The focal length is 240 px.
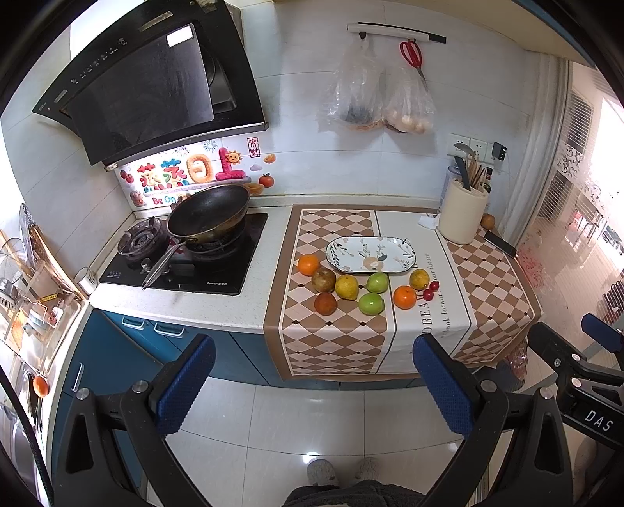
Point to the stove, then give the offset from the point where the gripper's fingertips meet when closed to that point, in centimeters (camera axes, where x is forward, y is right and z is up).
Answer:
(183, 265), offset (62.4, -46.1, 3.2)

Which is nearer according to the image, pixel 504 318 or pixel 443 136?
pixel 504 318

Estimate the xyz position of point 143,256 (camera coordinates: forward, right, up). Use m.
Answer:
(0.792, -0.690, 0.035)

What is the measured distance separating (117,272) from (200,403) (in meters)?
0.862

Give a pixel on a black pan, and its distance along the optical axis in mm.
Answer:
(208, 212), 831 mm

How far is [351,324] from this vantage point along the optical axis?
0.581 meters

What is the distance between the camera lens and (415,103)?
0.563 m

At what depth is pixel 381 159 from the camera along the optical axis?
0.811 metres

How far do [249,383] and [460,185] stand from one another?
4.532ft

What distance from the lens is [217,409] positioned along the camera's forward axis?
1085 millimetres

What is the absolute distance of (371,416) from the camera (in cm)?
104.3

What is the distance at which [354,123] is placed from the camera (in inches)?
24.70

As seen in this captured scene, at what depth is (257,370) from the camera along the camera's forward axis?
900 mm

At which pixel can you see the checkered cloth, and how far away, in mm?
[335, 332], 573 mm

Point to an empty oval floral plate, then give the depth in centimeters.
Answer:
(371, 255), 73.6 centimeters

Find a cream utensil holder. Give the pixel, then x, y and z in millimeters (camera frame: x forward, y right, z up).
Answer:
(463, 217), at (692, 510, 164)

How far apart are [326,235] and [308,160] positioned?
299mm

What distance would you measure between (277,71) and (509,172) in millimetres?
1014

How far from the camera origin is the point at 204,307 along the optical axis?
63.4cm

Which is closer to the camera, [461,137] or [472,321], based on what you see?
[472,321]

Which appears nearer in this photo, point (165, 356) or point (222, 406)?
point (165, 356)

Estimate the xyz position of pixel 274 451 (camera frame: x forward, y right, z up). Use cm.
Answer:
(92.9, -20.0, -94.7)
